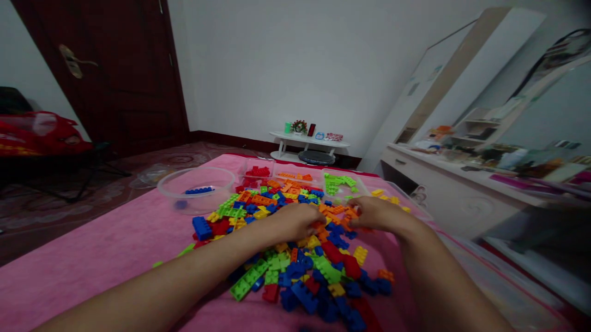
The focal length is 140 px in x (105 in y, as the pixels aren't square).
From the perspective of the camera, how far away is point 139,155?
182.7 cm

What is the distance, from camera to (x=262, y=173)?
0.521 meters

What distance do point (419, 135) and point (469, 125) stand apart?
0.293 metres

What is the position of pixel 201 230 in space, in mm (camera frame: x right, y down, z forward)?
(-167, 160, 259)

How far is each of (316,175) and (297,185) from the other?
0.178m

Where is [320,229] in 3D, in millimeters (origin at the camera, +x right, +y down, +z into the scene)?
(58, 176, 290)

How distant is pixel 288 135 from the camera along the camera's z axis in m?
1.874

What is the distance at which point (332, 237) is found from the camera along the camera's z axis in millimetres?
294

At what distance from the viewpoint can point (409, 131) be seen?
4.150 feet

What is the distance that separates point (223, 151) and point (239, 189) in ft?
6.736

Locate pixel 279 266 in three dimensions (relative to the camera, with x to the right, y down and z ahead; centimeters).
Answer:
(-2.1, 21.9, 22.9)

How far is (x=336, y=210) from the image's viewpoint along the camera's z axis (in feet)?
1.297

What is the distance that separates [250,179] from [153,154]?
89.07 inches

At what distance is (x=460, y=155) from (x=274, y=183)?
1.059 meters

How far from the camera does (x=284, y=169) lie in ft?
2.084

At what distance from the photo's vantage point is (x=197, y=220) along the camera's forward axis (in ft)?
0.917

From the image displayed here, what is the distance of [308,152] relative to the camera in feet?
4.278
